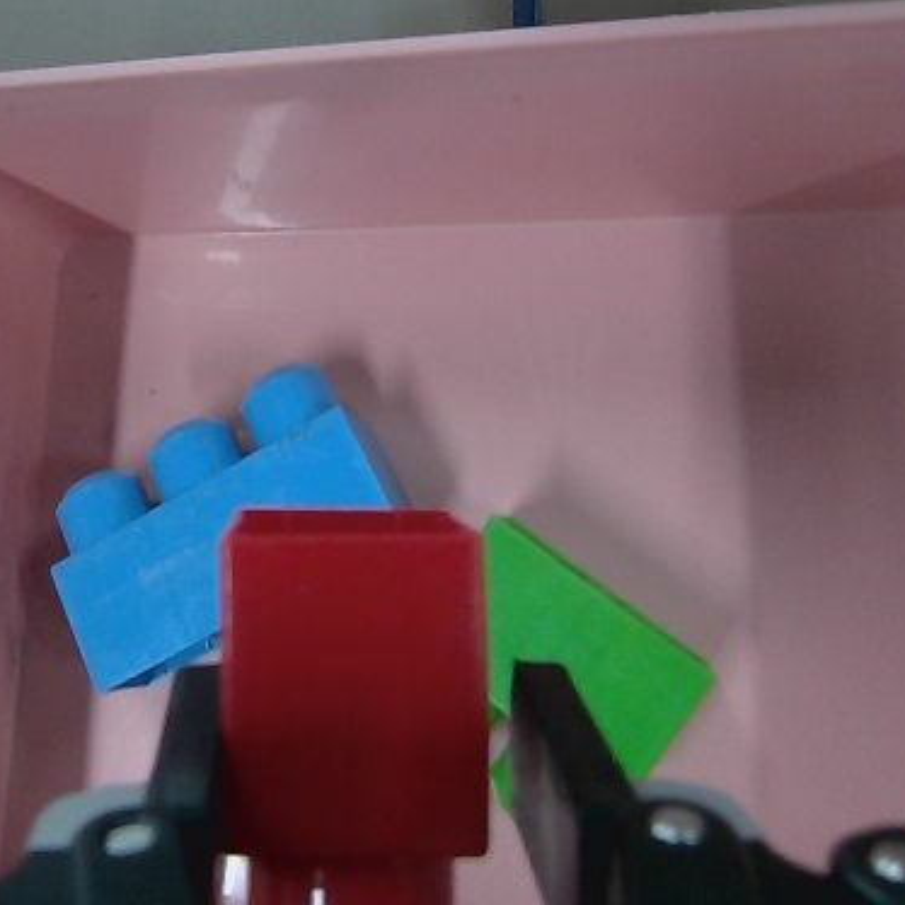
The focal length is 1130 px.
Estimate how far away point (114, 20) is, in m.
0.395
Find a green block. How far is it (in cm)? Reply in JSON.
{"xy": [644, 681], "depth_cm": 26.4}
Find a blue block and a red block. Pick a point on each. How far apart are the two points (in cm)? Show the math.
Blue block: at (139, 584), depth ~ 30.6 cm
Red block: at (354, 608), depth ~ 14.0 cm
Difference in the image plane ~ 6.0 cm
Depth difference = 30.6 - 14.0 = 16.6 cm
Distance = sqrt(difference in the image plane**2 + depth difference**2) = sqrt(6.0**2 + 16.6**2) = 17.7 cm
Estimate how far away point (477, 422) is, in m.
0.325
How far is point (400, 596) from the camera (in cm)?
14.0
